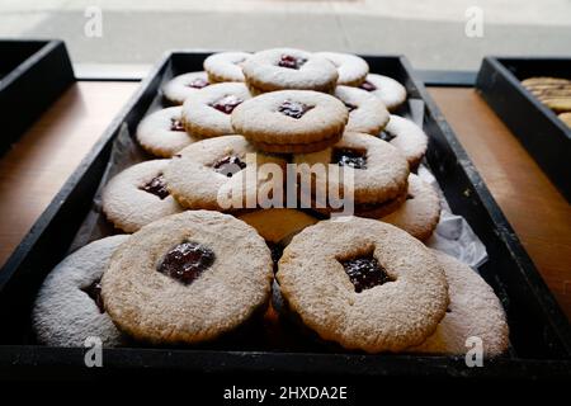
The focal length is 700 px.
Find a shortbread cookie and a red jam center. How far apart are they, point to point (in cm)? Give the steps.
Shortbread cookie: pixel (363, 284), depth ~ 30.5 cm
Red jam center: pixel (187, 261), depth ~ 30.5 cm
Gap across the image ~ 7.8 cm
Depth gap = 30.5 - 30.5 = 0.0 cm
Distance = sqrt(gap across the image**2 + depth gap**2) = sqrt(7.8**2 + 0.0**2) = 7.8 cm
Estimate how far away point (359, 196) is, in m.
0.35
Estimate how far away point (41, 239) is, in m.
0.32
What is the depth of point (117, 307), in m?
0.28
